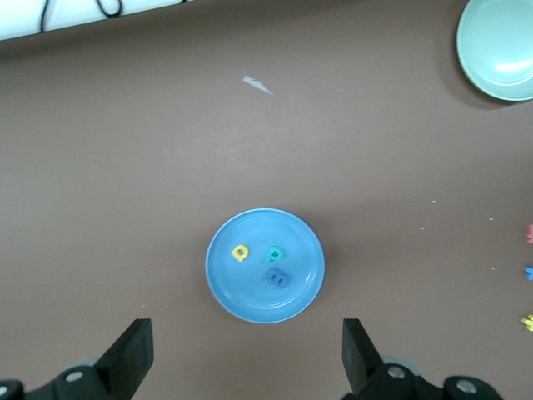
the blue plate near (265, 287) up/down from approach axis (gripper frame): 5in down
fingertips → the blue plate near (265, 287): 16in
